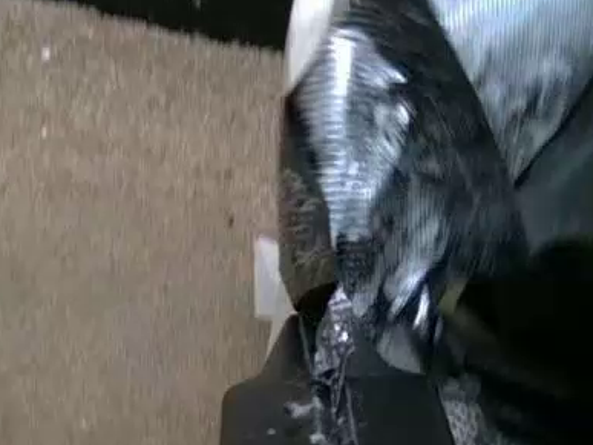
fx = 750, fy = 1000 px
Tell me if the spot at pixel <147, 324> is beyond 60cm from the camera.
No

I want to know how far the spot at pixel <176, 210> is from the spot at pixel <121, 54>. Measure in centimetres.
12.6cm

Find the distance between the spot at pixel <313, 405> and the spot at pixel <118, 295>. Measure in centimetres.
36.4cm

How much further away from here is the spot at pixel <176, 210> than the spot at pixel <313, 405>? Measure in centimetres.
39.3cm

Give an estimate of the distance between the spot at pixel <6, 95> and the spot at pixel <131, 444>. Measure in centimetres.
23.1cm

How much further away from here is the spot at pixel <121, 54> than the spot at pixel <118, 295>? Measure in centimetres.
11.5cm

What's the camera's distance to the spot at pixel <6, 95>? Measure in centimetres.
53.8cm

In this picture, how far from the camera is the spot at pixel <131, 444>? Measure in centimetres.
42.3cm

